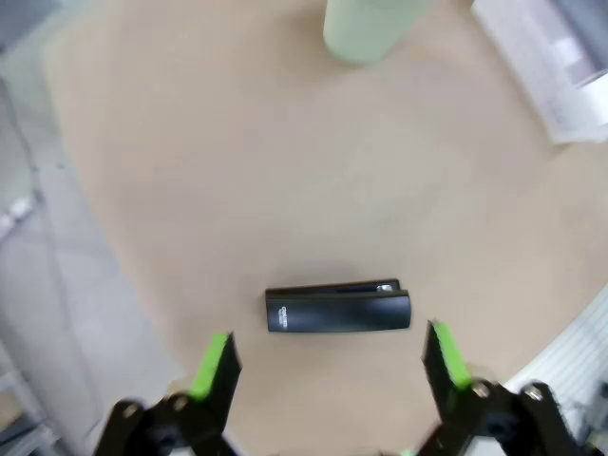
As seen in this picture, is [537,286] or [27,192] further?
[27,192]

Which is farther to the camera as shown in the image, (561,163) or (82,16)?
(561,163)

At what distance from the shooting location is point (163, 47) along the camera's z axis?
291 millimetres

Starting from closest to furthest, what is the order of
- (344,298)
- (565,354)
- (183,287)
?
1. (344,298)
2. (183,287)
3. (565,354)

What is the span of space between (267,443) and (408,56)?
42.3cm

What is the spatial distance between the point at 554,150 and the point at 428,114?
0.18 metres

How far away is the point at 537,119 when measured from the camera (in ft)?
1.06

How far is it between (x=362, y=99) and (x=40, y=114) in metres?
1.46

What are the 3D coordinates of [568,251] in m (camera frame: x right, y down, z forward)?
(0.321, 0.022, 0.331)

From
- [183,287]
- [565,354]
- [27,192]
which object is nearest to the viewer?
[183,287]

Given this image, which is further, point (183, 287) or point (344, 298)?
point (183, 287)

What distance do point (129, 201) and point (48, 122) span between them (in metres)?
1.28

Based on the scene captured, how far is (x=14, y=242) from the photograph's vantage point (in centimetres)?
108.9

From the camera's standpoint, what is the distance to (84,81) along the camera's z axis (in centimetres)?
28.4

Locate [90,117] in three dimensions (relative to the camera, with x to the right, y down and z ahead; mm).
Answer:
(-214, -116, 286)

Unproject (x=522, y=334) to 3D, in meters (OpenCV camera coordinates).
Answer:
(0.250, 0.116, 0.328)

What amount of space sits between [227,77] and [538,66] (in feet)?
1.05

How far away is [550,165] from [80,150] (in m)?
0.51

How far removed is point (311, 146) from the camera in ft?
1.00

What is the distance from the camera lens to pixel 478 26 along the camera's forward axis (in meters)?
0.32

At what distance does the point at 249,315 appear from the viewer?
303 millimetres

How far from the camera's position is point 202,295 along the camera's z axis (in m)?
0.30

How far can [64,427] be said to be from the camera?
1.11 metres
